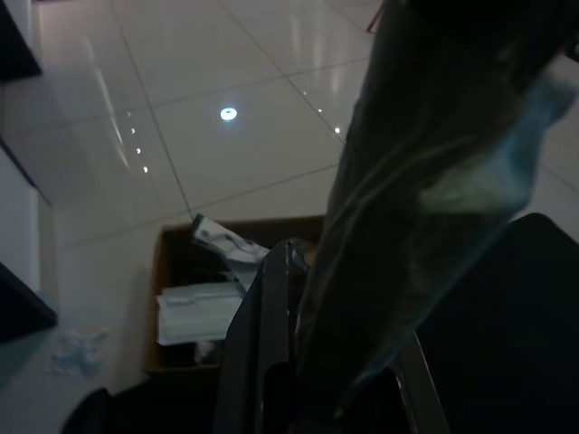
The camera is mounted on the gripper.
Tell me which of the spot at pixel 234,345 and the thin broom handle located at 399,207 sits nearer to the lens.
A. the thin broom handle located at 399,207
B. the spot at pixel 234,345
A
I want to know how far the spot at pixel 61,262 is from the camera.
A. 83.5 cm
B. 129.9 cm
A
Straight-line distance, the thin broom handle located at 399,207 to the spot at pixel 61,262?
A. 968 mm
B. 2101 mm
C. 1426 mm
A
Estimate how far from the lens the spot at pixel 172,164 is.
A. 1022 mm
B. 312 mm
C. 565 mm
A
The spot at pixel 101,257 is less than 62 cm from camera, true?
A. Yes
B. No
B
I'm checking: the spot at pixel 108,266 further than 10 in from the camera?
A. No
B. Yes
B
